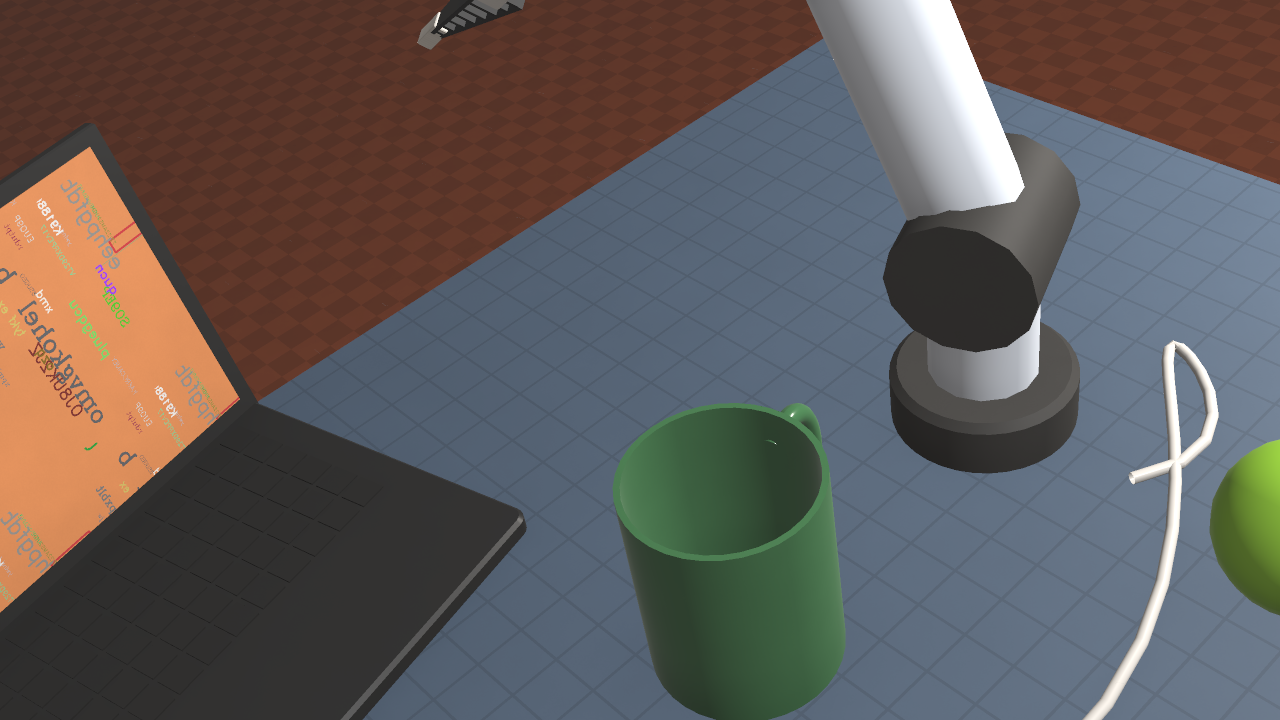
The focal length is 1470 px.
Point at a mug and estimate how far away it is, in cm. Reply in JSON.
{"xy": [748, 602], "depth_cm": 59.6}
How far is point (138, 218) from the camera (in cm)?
77.8
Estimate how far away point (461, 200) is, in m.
2.442
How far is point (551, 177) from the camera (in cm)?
245.2
